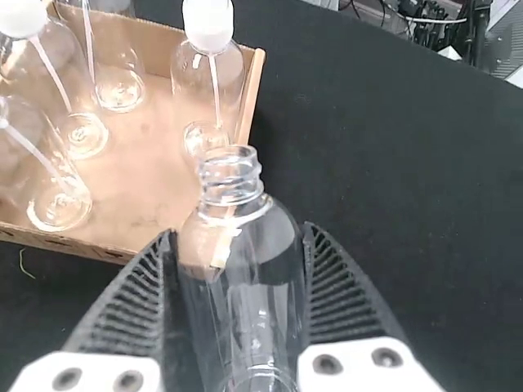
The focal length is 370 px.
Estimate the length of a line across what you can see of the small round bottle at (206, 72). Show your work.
Physical span ≈ 4.2 cm
Endpoints: (171, 72), (244, 72)
Span in the image = 244 − 171 = 73 px
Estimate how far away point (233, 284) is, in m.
0.11
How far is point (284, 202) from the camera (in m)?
0.28
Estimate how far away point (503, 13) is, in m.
1.22
